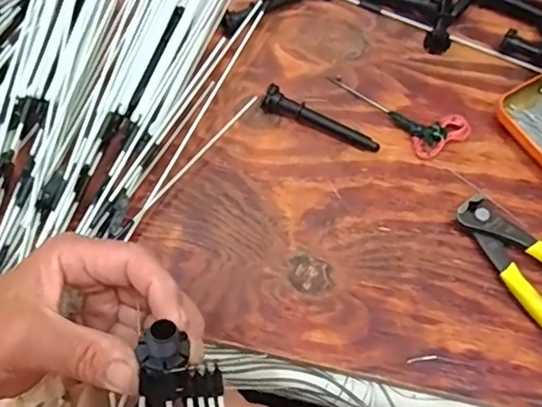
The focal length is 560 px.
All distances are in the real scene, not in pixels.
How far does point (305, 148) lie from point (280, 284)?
11.0 centimetres

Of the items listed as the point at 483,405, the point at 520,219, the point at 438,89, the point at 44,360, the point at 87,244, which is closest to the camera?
the point at 44,360

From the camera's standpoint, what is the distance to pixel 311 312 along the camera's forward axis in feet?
1.212

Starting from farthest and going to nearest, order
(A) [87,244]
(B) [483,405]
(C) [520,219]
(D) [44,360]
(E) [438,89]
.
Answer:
1. (E) [438,89]
2. (C) [520,219]
3. (B) [483,405]
4. (A) [87,244]
5. (D) [44,360]

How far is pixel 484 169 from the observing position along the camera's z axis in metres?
0.422

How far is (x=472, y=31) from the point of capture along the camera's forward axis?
48.4cm

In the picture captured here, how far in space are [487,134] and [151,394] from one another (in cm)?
31.6

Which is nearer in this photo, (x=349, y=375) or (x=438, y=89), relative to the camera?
(x=349, y=375)

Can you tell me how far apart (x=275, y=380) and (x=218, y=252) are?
0.304 ft

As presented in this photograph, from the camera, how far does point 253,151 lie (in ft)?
1.400

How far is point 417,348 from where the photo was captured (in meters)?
0.359

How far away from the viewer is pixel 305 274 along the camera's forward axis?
38.2 centimetres

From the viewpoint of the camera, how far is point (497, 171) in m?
0.421

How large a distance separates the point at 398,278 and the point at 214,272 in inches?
4.92

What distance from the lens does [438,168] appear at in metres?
0.422

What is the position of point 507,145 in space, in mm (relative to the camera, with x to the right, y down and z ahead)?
(181, -45, 431)

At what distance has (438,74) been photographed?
18.21 inches

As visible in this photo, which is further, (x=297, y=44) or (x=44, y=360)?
(x=297, y=44)

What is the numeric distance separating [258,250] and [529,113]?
0.784ft

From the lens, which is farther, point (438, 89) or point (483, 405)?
point (438, 89)

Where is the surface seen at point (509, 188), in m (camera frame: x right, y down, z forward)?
(0.177, -0.011, 0.416)

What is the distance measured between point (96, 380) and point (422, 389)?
201 millimetres

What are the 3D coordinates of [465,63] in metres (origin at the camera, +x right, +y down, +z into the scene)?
(0.161, -0.116, 0.465)
